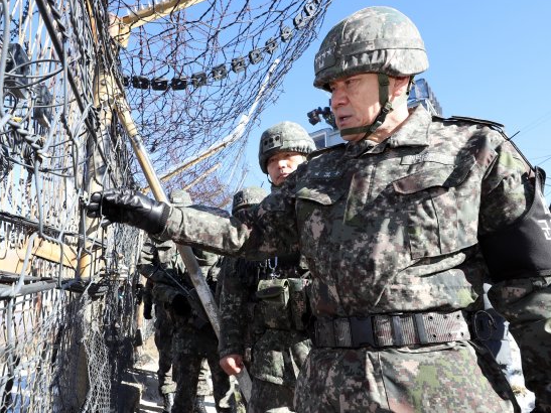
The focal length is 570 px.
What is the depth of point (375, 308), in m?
1.293
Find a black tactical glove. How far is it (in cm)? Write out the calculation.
Position in the image: (129, 209)
Endpoints: (91, 199), (167, 219)
Apparent size = √((167 − 91)² + (219 − 199)²) = 79 px
Physical size ≈ 19.4 cm
Distance = focal length × physical size / apparent size = 570 × 19.4 / 79 = 140.0 cm
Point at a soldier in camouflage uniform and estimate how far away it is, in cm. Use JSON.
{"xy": [190, 362], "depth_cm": 305.9}
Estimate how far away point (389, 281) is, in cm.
127.6
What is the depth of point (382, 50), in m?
1.403
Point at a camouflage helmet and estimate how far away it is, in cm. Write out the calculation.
Position in the image: (371, 46)
Endpoints: (314, 57), (420, 37)
Apparent size = √((420 − 314)² + (57 − 37)²) = 108 px
Physical size ≈ 27.0 cm
Distance = focal length × physical size / apparent size = 570 × 27.0 / 108 = 142.5 cm
